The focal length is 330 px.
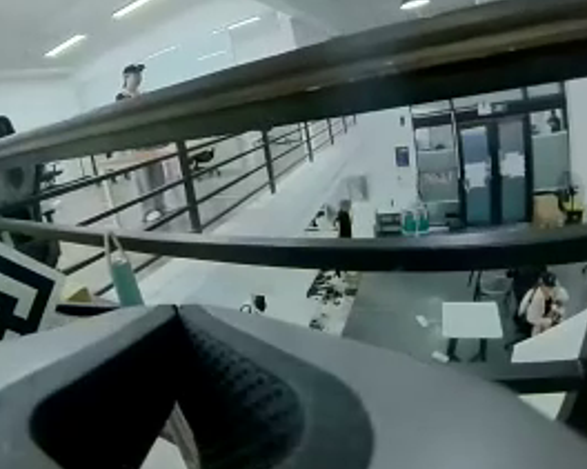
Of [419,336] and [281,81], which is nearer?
[281,81]

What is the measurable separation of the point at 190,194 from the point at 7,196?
1.143 meters

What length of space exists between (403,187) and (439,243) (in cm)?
751.4

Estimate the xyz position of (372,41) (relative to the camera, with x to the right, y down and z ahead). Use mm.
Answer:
(86, -179, 301)

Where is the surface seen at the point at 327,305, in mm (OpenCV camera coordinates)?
(488, 987, 4986)

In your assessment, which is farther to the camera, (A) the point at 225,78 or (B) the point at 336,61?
(A) the point at 225,78

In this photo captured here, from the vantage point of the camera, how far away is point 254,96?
0.357 meters

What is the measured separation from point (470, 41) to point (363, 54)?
0.100 meters

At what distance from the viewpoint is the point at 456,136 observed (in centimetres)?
682.8

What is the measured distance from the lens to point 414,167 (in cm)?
726.8

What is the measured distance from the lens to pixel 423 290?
6.241 metres

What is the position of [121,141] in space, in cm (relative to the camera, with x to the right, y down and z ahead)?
(-26.0, -13.8, 45.5)

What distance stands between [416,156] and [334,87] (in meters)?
7.492

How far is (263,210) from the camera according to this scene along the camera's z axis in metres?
2.974

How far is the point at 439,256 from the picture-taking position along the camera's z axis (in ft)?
1.276

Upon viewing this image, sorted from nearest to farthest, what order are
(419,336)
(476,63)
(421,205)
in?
(476,63)
(419,336)
(421,205)

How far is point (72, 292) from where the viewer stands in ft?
1.469

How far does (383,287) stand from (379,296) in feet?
0.791

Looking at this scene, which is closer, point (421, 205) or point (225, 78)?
point (225, 78)

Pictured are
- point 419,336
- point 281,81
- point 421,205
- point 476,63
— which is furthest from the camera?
point 421,205

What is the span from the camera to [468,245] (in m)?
0.377

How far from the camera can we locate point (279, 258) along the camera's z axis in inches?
17.88

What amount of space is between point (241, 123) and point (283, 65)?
8.8 centimetres
